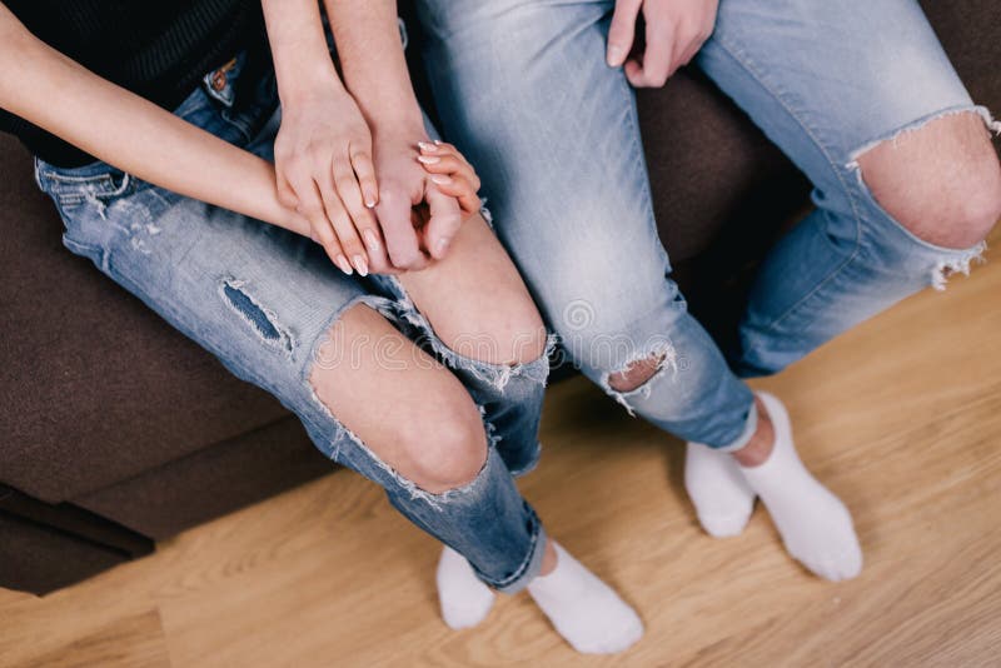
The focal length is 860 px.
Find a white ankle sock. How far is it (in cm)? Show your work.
Position in the image: (803, 507)
Opposite edges: (758, 394), (841, 579)
Size in the image = sqrt((841 - 758)^2 + (579 - 394)^2) = 203 px
Actual size: about 25.7 cm
Depth = focal length * actual size / size in the image = 860 * 25.7 / 203 = 108.9 cm
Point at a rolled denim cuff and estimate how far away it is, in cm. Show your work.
Position in the image: (527, 566)
Opposite edges: (506, 593), (546, 536)
Size in the image = sqrt((546 - 506)^2 + (593 - 536)^2) = 70 px
Actual size: about 8.0 cm
Depth = focal length * actual size / size in the image = 860 * 8.0 / 70 = 98.3 cm
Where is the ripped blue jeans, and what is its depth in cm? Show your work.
Position in the image: (294, 318)
Opposite edges: (39, 160), (542, 536)
Size in the image = sqrt((542 - 39)^2 + (536 - 160)^2) = 628 px
Actual size: about 63.4 cm
Depth = focal length * actual size / size in the image = 860 * 63.4 / 628 = 86.8 cm
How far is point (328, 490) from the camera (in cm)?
129.7
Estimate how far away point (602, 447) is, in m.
1.263
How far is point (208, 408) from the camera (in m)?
1.014
